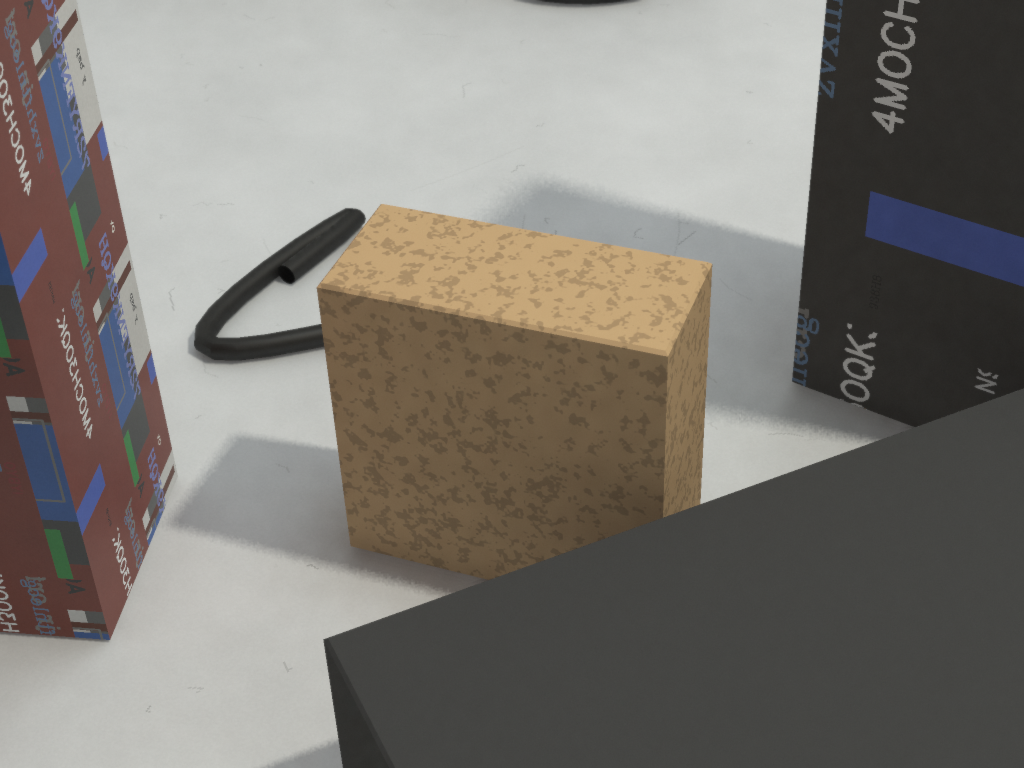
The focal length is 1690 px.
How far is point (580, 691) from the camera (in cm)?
32.0
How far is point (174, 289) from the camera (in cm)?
50.9
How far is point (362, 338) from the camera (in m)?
0.374
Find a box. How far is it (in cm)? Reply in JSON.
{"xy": [510, 389], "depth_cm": 36.8}
